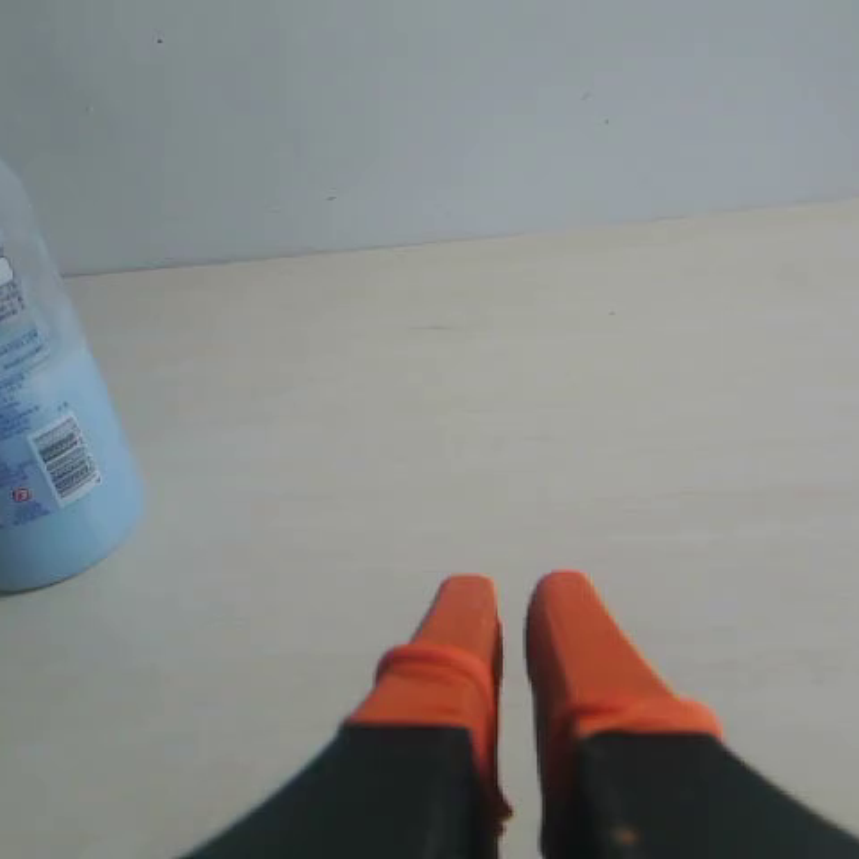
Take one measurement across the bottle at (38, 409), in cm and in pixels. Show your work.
Real span: about 15.8 cm
Opposite edges: (38, 229), (38, 587)
Span in the image = 587 - 229 = 358 px
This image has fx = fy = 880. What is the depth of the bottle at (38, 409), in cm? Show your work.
Distance from the camera = focal length * real span / span in the image = 880 * 15.8 / 358 = 38.8 cm
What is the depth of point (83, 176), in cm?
65.2
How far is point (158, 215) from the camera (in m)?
0.670
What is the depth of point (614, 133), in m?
0.646
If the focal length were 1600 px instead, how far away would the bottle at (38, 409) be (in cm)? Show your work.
Distance from the camera = focal length * real span / span in the image = 1600 * 15.8 / 358 = 70.6 cm
